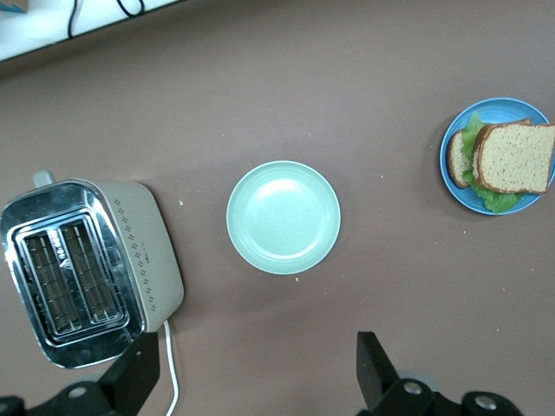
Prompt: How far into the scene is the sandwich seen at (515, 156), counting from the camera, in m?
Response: 0.527 metres

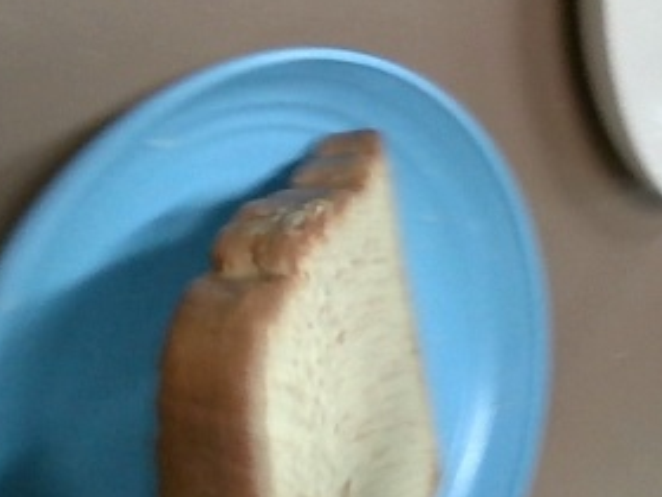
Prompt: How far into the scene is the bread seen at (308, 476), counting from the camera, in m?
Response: 0.180 metres

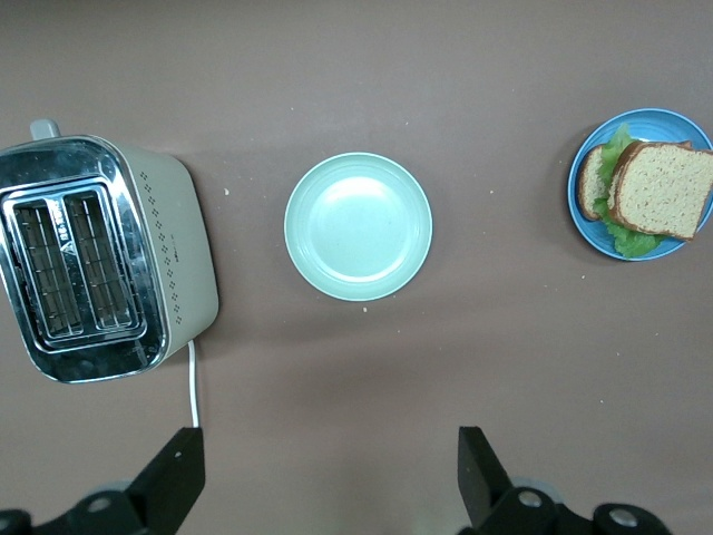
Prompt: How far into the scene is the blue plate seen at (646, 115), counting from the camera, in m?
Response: 0.566 metres

